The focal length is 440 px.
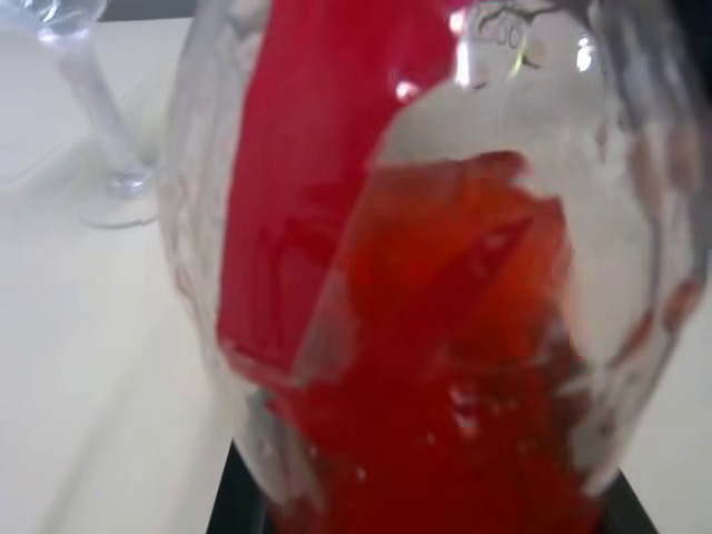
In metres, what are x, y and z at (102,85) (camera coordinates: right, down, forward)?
(-0.132, -0.095, 0.226)

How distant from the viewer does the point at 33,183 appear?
11.33 inches

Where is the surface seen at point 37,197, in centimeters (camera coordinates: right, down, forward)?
(-20.2, -4.5, 27.4)

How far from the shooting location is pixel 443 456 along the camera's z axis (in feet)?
0.219

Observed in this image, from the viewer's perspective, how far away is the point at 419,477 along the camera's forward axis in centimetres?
6.5

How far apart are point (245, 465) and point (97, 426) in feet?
0.389

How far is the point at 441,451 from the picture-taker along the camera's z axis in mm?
67

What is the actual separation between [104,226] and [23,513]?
15.1 centimetres

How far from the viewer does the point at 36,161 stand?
0.311 meters

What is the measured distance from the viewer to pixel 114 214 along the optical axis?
250 millimetres

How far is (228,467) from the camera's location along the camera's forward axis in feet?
0.218

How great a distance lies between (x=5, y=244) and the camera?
24.0 cm

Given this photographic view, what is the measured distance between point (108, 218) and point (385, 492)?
0.792 ft

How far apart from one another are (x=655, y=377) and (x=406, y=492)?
0.128 meters

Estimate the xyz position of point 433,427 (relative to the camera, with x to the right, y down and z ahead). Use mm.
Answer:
(12, 25, 69)

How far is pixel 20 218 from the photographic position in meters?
0.257
